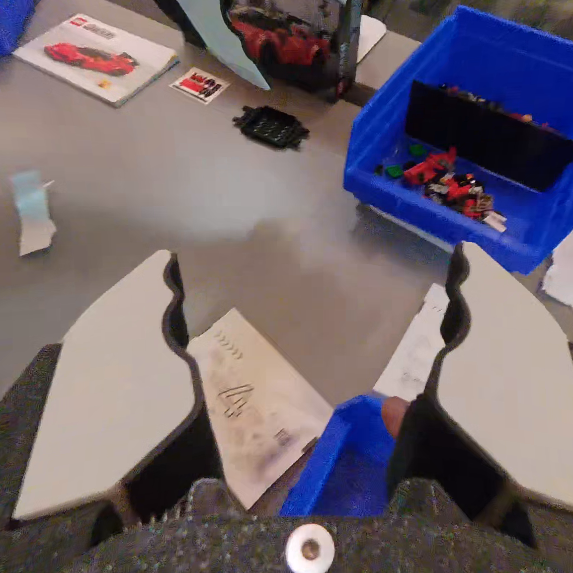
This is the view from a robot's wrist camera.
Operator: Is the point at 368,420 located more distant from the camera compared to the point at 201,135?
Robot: no
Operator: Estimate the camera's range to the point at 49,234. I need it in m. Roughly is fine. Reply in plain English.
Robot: The point at 49,234 sits about 0.44 meters away.
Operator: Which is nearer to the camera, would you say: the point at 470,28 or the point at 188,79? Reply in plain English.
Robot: The point at 470,28 is the nearer one.
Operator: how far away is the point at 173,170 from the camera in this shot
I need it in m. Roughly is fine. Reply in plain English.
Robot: The point at 173,170 sits about 0.48 meters away.
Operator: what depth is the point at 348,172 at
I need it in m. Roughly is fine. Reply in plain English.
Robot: The camera is 0.40 meters from the point at 348,172.
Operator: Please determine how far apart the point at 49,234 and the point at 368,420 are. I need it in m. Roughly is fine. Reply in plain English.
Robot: ~0.38 meters
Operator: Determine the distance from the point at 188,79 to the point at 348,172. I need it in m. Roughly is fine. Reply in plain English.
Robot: Around 0.31 meters, point to point.
